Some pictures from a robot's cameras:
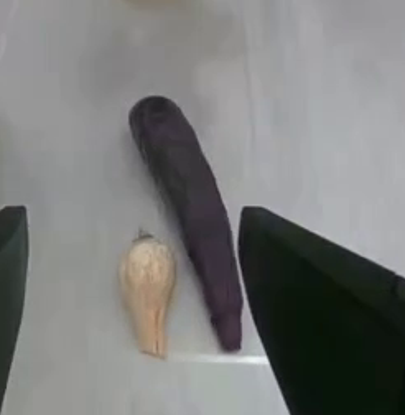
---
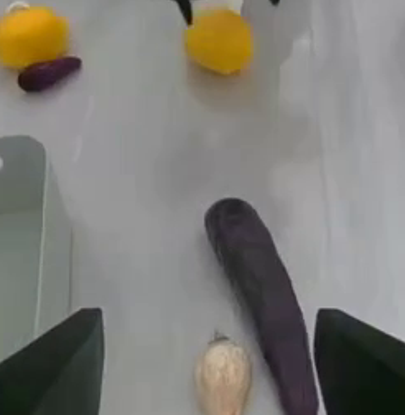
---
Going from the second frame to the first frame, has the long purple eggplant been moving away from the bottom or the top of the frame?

the bottom

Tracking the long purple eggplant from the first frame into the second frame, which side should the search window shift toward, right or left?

right

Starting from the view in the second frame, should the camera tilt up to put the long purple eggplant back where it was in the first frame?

no

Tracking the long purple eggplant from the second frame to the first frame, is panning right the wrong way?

yes

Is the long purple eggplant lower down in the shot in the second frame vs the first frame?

yes

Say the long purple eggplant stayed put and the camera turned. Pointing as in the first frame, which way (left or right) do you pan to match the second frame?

left

